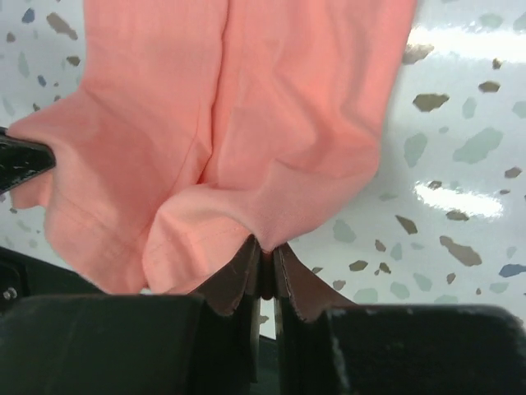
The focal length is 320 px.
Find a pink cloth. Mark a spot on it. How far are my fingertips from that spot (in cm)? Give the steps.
Where the fingertips would meet: at (266, 241), depth ≈ 14.9 cm
Pink cloth: at (219, 123), depth ≈ 23.0 cm
Ahead = object depth − fingertip depth = 23.0 − 14.9 = 8.1 cm
Right of the fingertips ≈ -3.4 cm
Down from the fingertips ≈ -7.4 cm
Straight-line distance = √(ahead² + right² + down²) = √(8.1² + (-3.4)² + (-7.4)²) = 11.5 cm
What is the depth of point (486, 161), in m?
0.20
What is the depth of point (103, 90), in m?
0.23
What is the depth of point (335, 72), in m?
0.19
